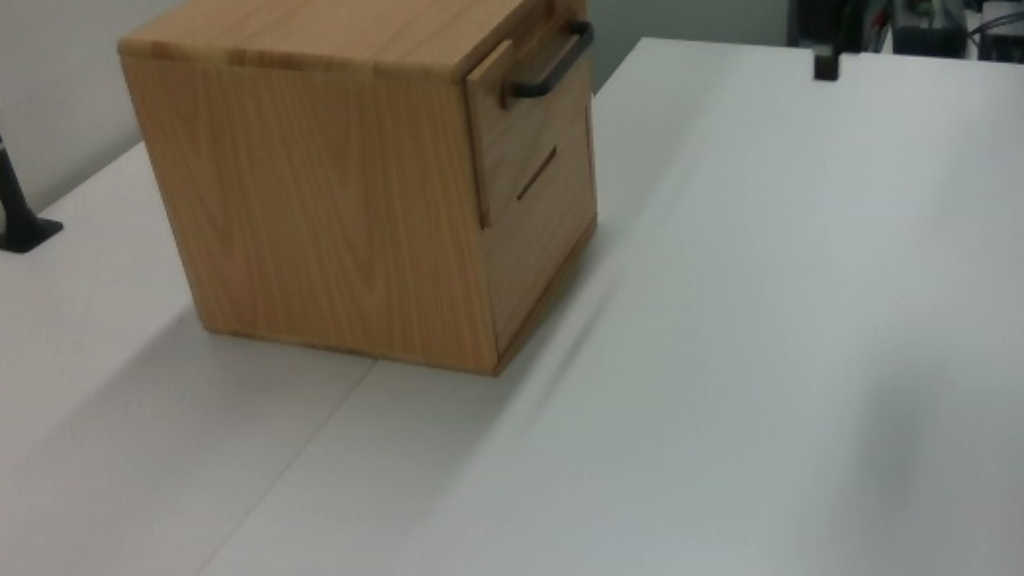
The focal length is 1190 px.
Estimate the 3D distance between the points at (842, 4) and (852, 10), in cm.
6.8
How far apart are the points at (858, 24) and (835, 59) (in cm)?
6.2
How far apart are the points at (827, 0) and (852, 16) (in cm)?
10.2
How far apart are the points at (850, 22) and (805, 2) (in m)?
0.11
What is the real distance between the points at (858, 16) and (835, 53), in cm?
6.2
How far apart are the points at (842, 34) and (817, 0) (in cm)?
11.5
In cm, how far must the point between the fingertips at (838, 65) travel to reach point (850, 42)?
3.0
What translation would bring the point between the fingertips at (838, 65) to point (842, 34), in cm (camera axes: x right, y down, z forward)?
0.6, -3.1, 1.1
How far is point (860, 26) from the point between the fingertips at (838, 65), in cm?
3.9
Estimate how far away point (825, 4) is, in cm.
97.0
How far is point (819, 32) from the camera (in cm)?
99.6
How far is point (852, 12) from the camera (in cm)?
106.1
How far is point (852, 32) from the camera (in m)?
1.07
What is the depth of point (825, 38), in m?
0.99
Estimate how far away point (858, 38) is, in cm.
107.1
